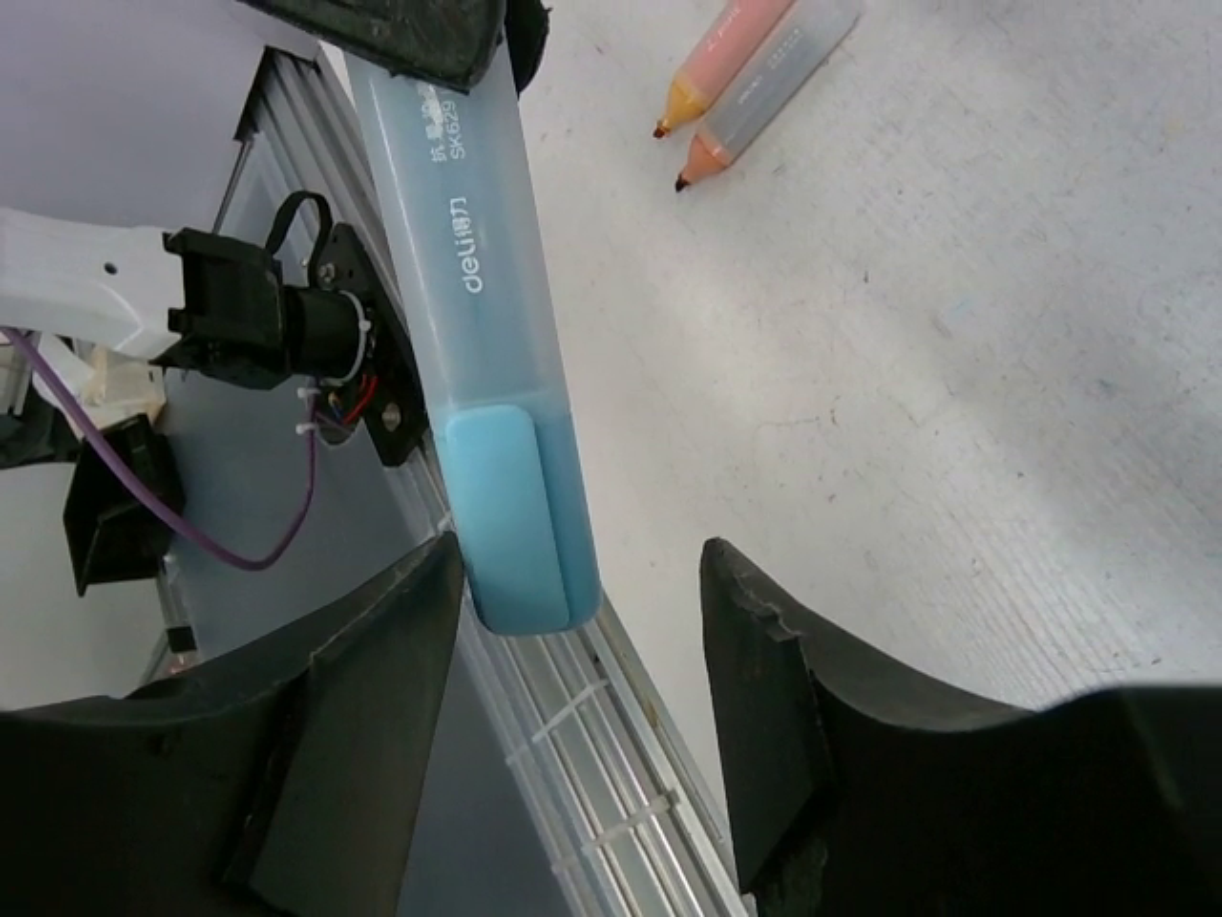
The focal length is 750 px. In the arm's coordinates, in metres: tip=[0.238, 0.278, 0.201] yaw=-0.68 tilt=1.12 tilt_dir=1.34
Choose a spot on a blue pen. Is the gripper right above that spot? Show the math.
Blue pen: pixel (447, 151)
Where the gripper would land: (919, 535)
Offset right in the picture ≈ 0.019 m (measured parallel to the ground, though from here the point appears left of the landing spot)
Offset up in the picture ≈ 0.059 m
Picture right, in the arm's axes = (cos(yaw), sin(yaw)) = (cos(-0.68), sin(-0.68)) = (0.778, -0.629)
Picture up, in the arm's axes = (-sin(yaw), cos(yaw)) = (0.629, 0.778)
Move = offset right × picture right + offset up × picture up = 0.019 × (0.778, -0.629) + 0.059 × (0.629, 0.778) = (0.052, 0.034) m
New position = tip + move = (0.238, 0.278) + (0.052, 0.034) = (0.290, 0.312) m
Distance to move = √(0.052² + 0.034²) = 0.062 m
Lined up (within 0.02 m)? 0.062 ≥ 0.02, so no
